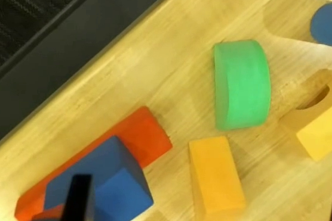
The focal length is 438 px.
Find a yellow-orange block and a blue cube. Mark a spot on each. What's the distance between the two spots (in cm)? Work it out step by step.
Yellow-orange block: pixel (218, 182), depth ≈ 39.7 cm
Blue cube: pixel (104, 188), depth ≈ 30.1 cm
Difference across the image ≈ 9.7 cm
Depth difference = 39.7 − 30.1 = 9.6 cm
Distance = √(difference across the image² + depth difference²) = √(9.7² + 9.6²) = 13.6 cm
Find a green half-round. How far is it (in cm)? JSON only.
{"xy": [243, 85], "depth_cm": 36.4}
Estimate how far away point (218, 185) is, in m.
0.396
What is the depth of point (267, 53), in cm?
39.8
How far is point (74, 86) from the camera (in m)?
0.389
